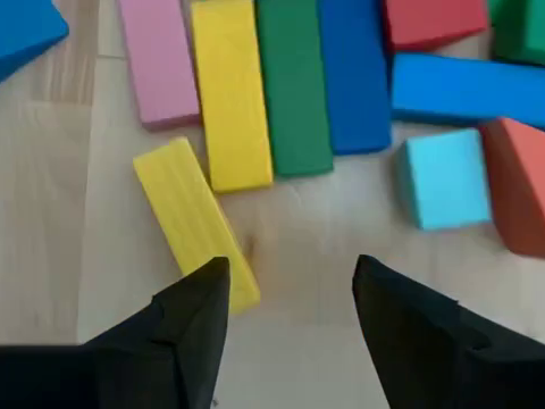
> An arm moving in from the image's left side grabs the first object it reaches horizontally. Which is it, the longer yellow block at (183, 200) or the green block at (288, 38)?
the longer yellow block
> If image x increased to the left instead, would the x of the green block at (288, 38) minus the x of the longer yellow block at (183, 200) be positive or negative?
negative
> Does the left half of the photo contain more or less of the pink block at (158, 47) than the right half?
more
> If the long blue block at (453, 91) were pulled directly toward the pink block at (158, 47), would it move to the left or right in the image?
left
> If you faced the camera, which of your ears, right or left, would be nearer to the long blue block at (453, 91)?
left
